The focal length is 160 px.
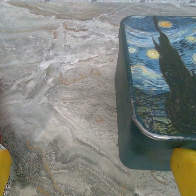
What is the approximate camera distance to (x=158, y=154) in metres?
0.105

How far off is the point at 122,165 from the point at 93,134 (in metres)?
0.041

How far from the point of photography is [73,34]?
0.896ft

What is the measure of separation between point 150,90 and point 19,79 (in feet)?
0.571

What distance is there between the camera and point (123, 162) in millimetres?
144

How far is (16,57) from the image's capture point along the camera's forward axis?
23.3 cm

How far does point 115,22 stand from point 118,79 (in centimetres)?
18.3

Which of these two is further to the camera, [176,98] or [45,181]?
[45,181]

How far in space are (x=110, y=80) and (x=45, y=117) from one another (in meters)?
0.094

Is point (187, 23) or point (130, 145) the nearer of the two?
point (130, 145)

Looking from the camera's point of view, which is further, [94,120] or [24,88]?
[24,88]

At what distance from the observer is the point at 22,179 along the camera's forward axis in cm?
13.5

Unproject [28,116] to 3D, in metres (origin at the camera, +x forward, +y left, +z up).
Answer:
(0.173, 0.078, -0.020)

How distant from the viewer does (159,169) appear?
0.137 meters

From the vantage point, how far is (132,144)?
0.108 m

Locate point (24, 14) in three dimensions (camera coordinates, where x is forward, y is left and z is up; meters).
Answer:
(0.316, 0.151, 0.170)
